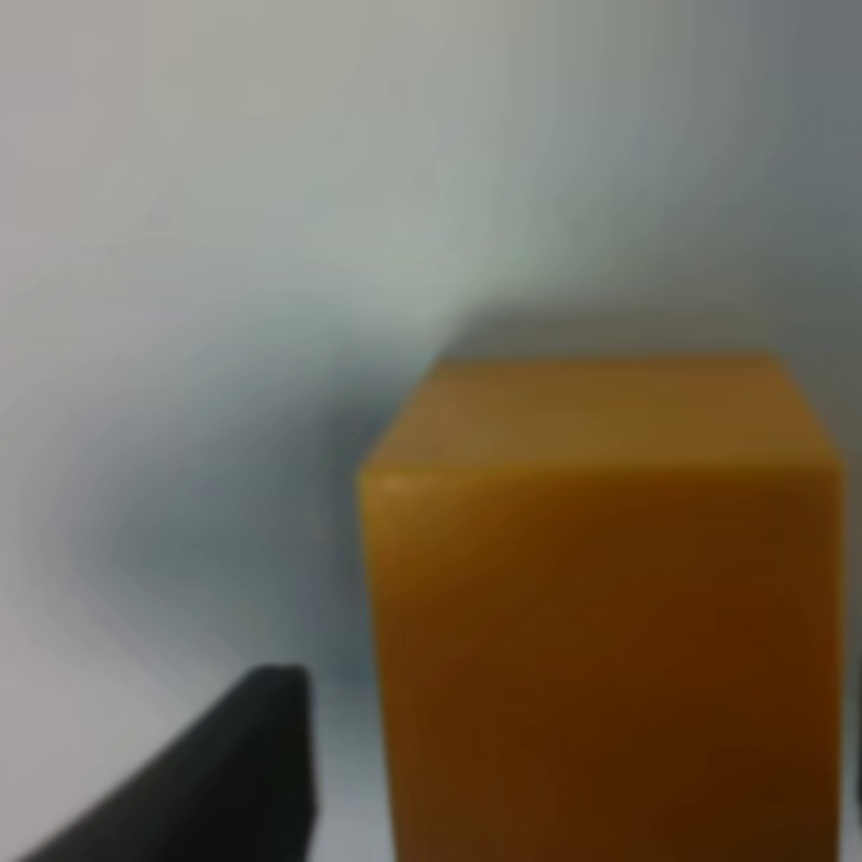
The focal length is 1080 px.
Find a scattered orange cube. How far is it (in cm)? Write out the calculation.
Location: (600, 591)
Edge pixels: (372, 608), (843, 608)
Apparent size = 843 - 372 = 471 px
Physical size ≈ 4.5 cm
Distance = focal length × physical size / apparent size = 1080 × 4.5 / 471 = 10.3 cm
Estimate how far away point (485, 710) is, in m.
0.107
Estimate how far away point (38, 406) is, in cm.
13.4
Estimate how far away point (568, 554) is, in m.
0.102
